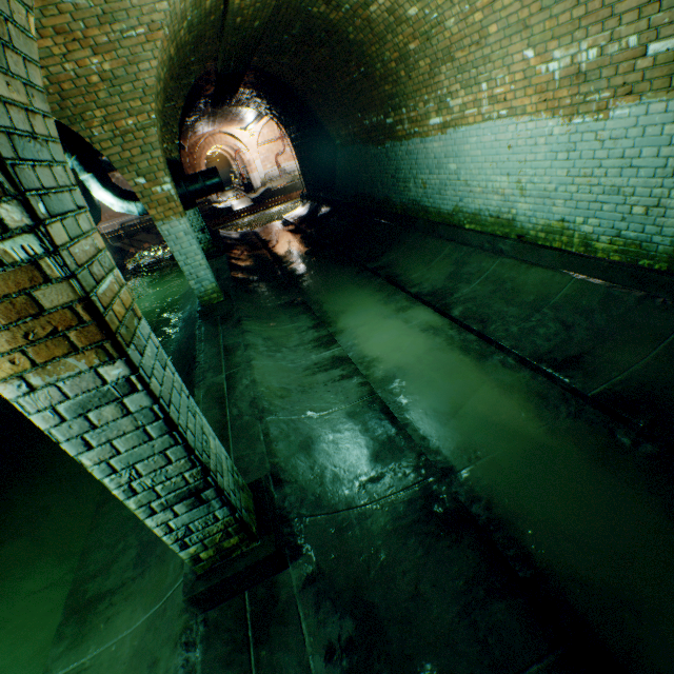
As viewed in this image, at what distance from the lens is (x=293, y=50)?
24.8ft

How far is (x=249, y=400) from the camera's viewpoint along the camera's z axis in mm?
3967

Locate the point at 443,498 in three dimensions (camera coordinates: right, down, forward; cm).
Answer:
(87, 132, 275)

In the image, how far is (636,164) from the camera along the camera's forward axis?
11.1 ft

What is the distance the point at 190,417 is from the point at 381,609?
169 centimetres

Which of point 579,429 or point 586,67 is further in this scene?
point 586,67

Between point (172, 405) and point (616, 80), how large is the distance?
187 inches

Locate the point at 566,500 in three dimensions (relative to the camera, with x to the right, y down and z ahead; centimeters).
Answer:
(178, 127, 262)

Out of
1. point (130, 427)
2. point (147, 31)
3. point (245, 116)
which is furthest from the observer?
point (245, 116)

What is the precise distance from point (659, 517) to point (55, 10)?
7038 mm

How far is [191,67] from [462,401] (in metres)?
8.92

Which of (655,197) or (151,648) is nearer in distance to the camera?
(151,648)

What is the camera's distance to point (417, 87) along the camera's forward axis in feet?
19.0

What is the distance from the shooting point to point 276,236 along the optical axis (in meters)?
13.2

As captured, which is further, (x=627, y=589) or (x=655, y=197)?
(x=655, y=197)

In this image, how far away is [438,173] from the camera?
20.7 feet

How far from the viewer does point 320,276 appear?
819 centimetres

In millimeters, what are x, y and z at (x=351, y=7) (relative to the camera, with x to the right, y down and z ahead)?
(226, -5230, 5355)

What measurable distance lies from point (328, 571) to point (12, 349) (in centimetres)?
217

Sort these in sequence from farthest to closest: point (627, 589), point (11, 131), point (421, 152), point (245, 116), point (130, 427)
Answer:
point (245, 116) → point (421, 152) → point (627, 589) → point (130, 427) → point (11, 131)

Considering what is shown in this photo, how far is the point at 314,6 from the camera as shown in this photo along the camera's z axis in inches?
223

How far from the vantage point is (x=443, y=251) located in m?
6.49

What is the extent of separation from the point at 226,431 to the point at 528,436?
301cm
